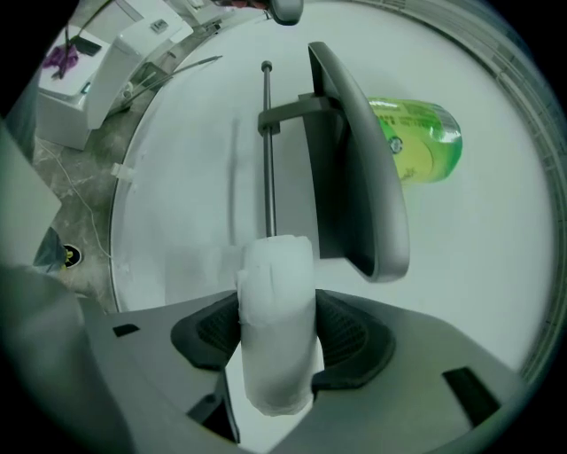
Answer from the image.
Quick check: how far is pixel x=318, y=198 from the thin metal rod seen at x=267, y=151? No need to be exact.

roughly 0.09 m

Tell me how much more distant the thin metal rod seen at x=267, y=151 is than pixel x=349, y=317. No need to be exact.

roughly 0.05 m

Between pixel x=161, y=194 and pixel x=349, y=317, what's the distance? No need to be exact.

roughly 0.43 m

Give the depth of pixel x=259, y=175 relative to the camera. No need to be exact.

roughly 0.20 m

